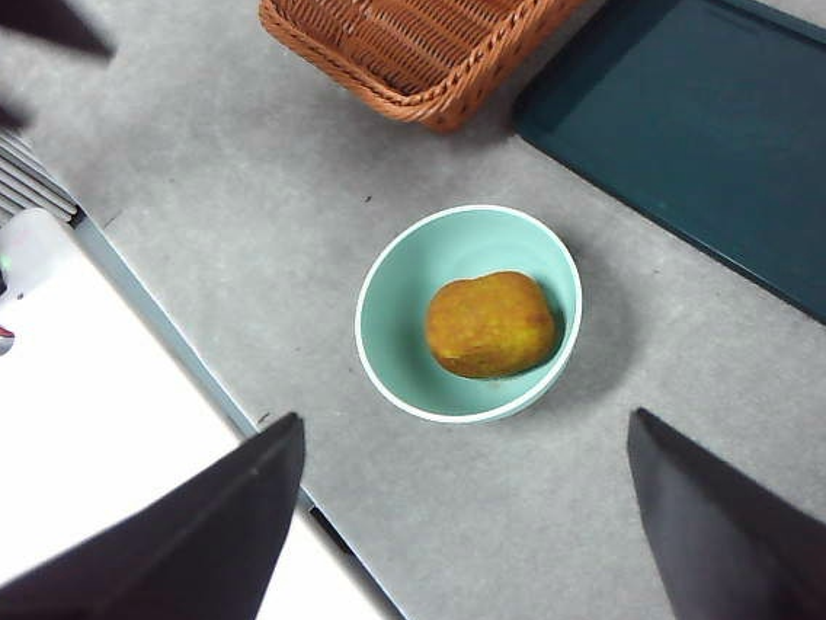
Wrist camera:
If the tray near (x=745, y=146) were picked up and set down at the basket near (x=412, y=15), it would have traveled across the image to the left.
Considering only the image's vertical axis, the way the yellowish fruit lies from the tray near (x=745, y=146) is down.
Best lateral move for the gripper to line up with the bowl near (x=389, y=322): left.
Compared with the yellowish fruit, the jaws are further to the left in the image.
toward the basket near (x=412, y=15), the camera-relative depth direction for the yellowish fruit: farther
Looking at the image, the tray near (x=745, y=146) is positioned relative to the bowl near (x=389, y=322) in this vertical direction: up.
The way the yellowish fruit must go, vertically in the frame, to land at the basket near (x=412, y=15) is up.
